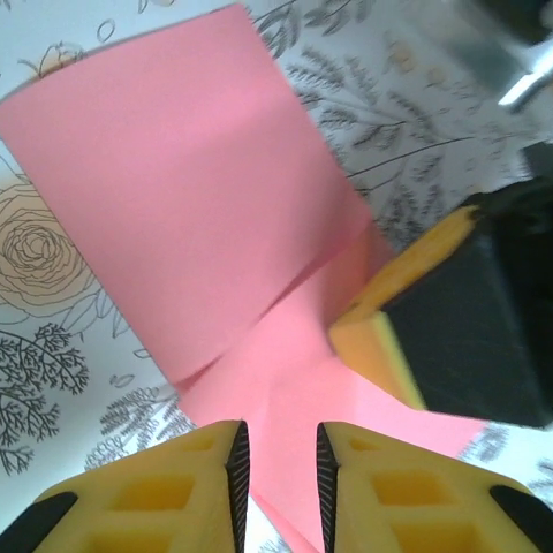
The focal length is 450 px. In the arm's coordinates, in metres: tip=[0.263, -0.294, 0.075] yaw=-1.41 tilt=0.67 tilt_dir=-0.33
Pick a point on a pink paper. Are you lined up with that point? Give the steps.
Pink paper: pixel (172, 150)
Going straight down, the gripper lands at: (218, 401)
Gap right in the image ≈ -0.016 m
Gap up in the image ≈ 0.086 m
Image right, in the arm's axes = (cos(yaw), sin(yaw)) = (cos(-1.41), sin(-1.41)) = (0.160, -0.987)
Image up, in the arm's axes = (-sin(yaw), cos(yaw)) = (0.987, 0.160)
Move = gap right · image right + gap up · image up = -0.016 · (0.160, -0.987) + 0.086 · (0.987, 0.160) = (0.082, 0.030) m
Goal = tip + move = (0.263, -0.294) + (0.082, 0.030) = (0.345, -0.264) m
Distance to move = √(0.082² + 0.030²) = 0.087 m
Lined up (within 0.02 m)? 0.087 ≥ 0.02, so no
